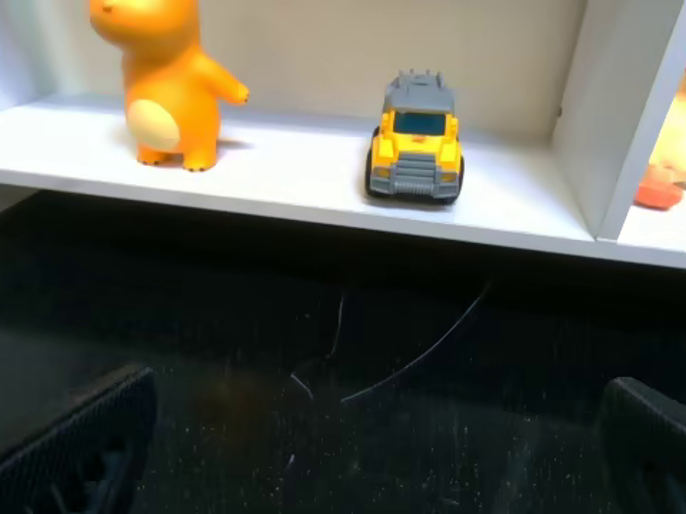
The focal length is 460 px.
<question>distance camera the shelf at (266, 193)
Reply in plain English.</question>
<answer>The shelf at (266, 193) has a depth from the camera of 321 millimetres.</answer>
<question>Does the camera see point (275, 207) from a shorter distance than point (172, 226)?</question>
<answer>yes</answer>
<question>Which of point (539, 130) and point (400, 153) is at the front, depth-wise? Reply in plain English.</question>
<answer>Of point (539, 130) and point (400, 153), the camera is closer to point (400, 153).</answer>
